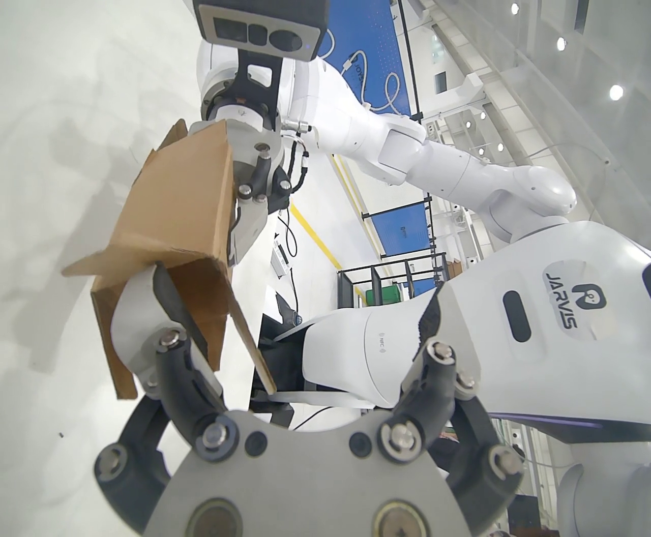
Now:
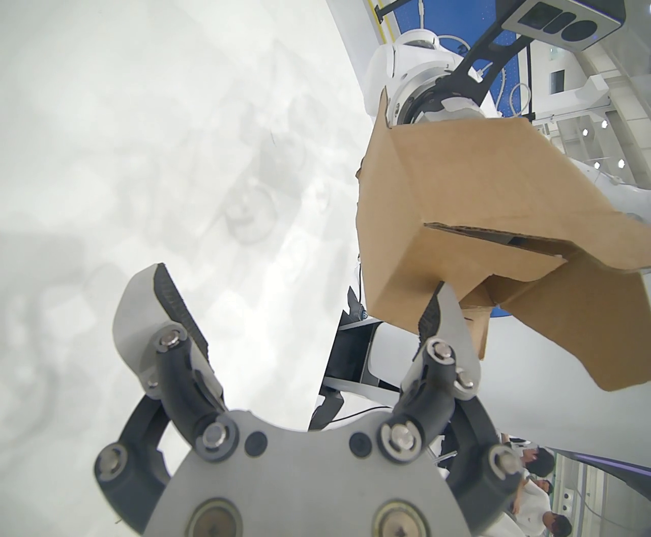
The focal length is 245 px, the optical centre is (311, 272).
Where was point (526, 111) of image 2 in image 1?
[414, 111]
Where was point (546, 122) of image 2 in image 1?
[435, 119]
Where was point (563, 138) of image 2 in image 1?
[451, 131]
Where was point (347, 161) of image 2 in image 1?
hidden
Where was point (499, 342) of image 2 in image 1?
[409, 324]
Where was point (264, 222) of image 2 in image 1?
hidden
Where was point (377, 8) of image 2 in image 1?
hidden
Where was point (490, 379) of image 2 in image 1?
[407, 360]
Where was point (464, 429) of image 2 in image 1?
on the gripper
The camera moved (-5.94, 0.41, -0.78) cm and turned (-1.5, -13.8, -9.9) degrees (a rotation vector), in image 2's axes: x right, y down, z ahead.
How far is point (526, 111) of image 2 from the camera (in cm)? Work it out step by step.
Match in image 1: (414, 111)
Lens distortion: too large to triangulate
Depth by eye ≈ 229.1 cm
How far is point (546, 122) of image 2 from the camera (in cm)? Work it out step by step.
Match in image 1: (435, 119)
Lens distortion: too large to triangulate
Depth by eye ≈ 398.5 cm
